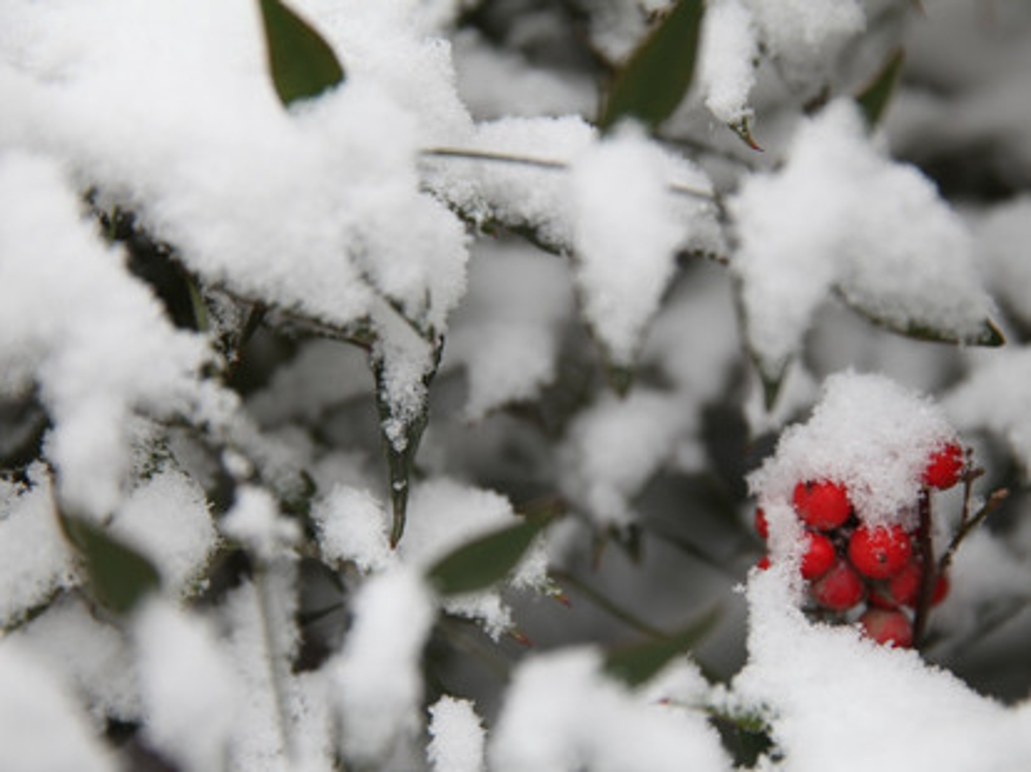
The cluster of red berries near 867,556 width? Answer: 0.027 m
please estimate depth for the brown stem near 925,569 Answer: 0.180 m
Can you tell whether the snow cap on berry cluster near 860,449 is broader than 0.044 m? Answer yes or no. Answer: no
How far should the jaws open to grab the brown stem near 925,569? Answer: 0.002 m
